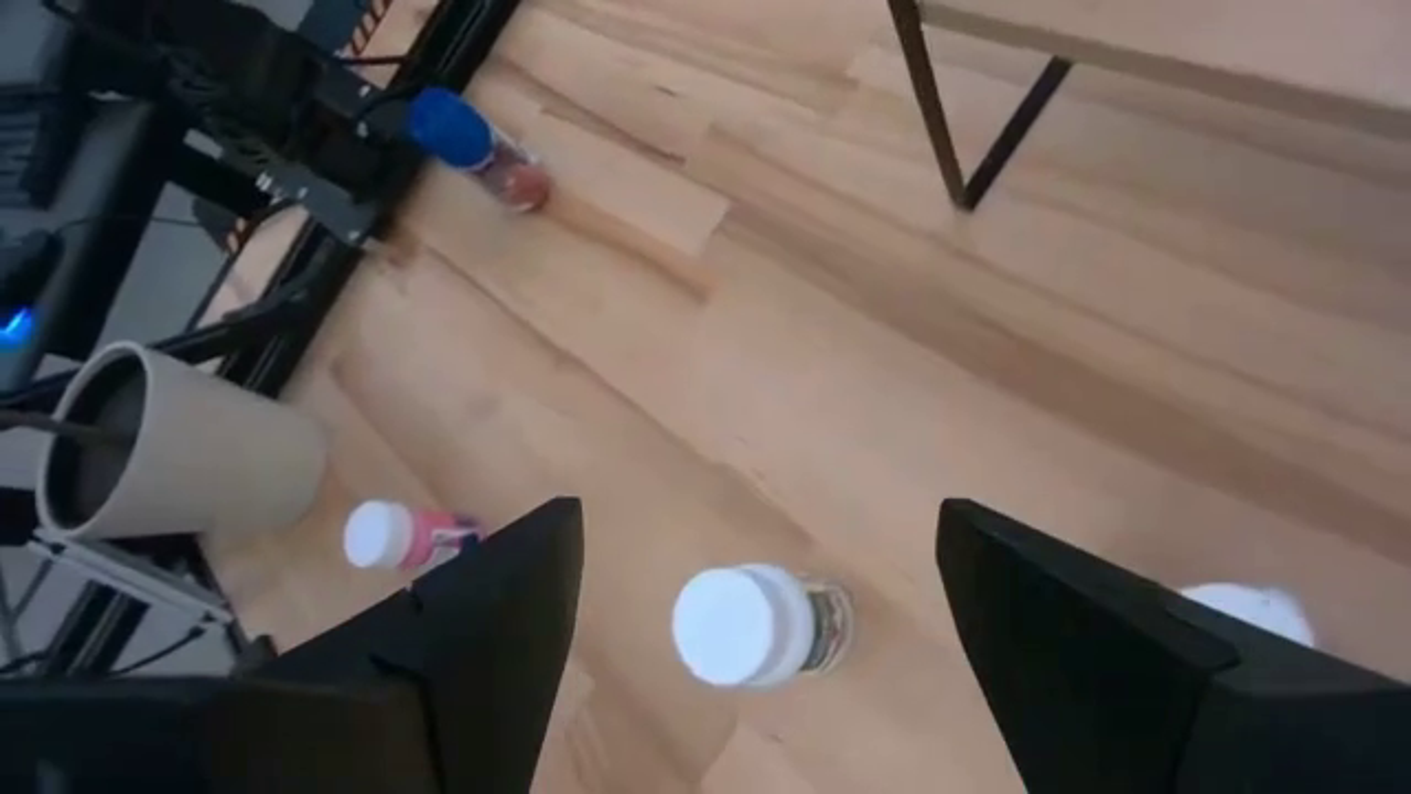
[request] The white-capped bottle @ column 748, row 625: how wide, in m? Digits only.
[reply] 0.047
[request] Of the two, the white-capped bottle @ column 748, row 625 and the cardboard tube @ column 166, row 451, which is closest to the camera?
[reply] white-capped bottle
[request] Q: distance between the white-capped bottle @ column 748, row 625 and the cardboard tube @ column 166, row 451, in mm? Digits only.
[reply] 404
